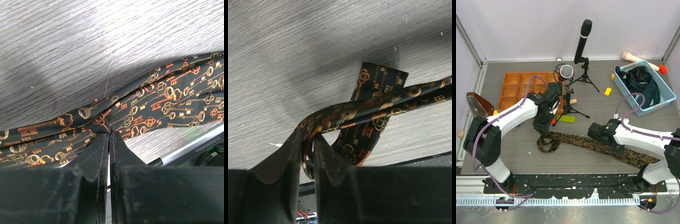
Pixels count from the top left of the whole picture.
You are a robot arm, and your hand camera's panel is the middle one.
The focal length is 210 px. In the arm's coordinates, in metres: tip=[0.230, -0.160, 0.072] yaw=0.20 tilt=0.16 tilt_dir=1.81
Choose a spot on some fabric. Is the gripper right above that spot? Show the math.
Fabric: pixel (375, 106)
Going straight down, the gripper lands at: (306, 87)
Error right in the picture ≈ 0.047 m
Error up in the picture ≈ 0.022 m (as if seen from straight overhead; perspective puts the point's pixel below the landing spot)
Picture right, in the arm's axes = (cos(yaw), sin(yaw)) = (cos(0.20), sin(0.20)) = (0.980, 0.199)
Picture up, in the arm's axes = (-sin(yaw), cos(yaw)) = (-0.199, 0.980)
Move = error right * picture right + error up * picture up = 0.047 * (0.980, 0.199) + 0.022 * (-0.199, 0.980) = (0.042, 0.031) m
New position = tip + move = (0.230, -0.160) + (0.042, 0.031) = (0.272, -0.129) m
Length of the move = sqrt(0.042^2 + 0.031^2) = 0.052 m
Lined up (within 0.02 m)? 0.052 >= 0.02, so no
